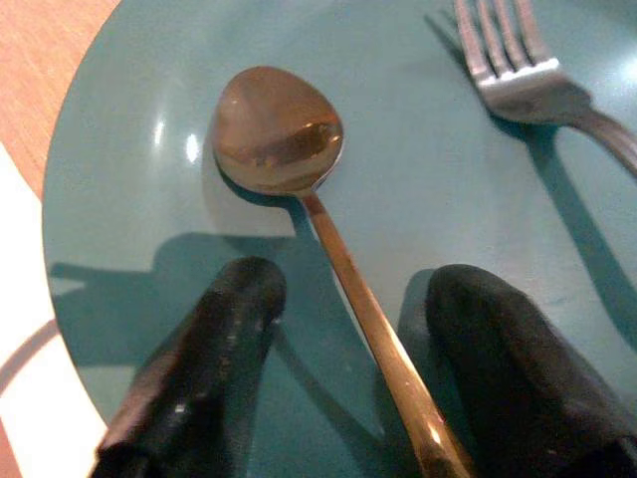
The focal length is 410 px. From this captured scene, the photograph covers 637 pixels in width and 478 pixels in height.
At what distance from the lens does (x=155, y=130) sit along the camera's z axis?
123 millimetres

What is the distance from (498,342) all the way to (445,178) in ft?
0.194

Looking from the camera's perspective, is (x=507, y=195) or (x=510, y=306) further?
(x=507, y=195)

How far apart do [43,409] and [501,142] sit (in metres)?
0.151

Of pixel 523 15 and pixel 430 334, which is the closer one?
pixel 430 334

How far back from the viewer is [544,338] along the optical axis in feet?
0.221

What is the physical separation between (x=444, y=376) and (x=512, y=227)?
0.045 metres

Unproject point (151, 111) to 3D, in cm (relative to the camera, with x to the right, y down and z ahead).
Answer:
(-5.3, -4.0, 12.4)

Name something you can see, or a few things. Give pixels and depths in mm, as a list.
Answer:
- bronze spoon (280, 128): 114 mm

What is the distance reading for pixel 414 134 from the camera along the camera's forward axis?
12.4 cm

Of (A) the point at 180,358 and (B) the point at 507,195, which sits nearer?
(A) the point at 180,358

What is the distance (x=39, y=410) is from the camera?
4.39 inches

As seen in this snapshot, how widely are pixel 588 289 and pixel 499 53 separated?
0.248 feet

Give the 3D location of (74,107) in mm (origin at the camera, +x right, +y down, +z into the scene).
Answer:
(-75, -40, 120)

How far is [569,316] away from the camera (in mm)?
100

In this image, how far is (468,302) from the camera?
0.085m

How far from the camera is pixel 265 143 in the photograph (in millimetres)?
115

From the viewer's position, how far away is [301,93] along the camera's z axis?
0.382 feet
